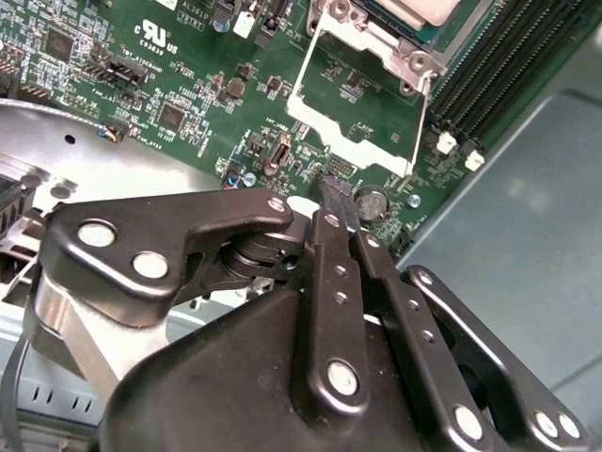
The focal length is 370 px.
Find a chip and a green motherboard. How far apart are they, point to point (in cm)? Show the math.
Chip: pixel (59, 44), depth ≈ 17.5 cm
Green motherboard: pixel (193, 89), depth ≈ 18.9 cm
Offset across the image ≈ 6.2 cm
Depth offset = 18.9 − 17.5 = 1.4 cm
Straight-line distance = √(offset across the image² + depth offset²) = √(6.2² + 1.4²) = 6.4 cm
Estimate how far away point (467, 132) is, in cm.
20.2
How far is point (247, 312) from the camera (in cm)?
7.8
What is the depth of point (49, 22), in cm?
17.0
